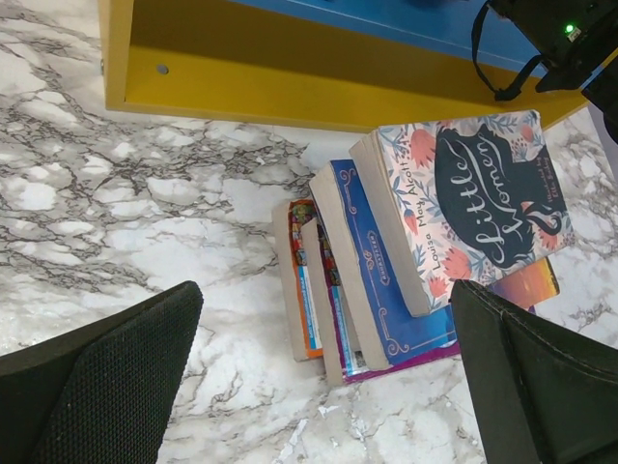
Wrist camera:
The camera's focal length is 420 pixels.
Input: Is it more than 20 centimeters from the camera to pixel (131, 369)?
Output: nope
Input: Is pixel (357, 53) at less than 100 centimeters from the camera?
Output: yep
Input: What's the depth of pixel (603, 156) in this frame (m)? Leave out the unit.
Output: 0.686
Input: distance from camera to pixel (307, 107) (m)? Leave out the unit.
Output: 0.420
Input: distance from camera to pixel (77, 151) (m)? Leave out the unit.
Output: 0.326
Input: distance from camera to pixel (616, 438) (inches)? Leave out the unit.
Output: 2.3
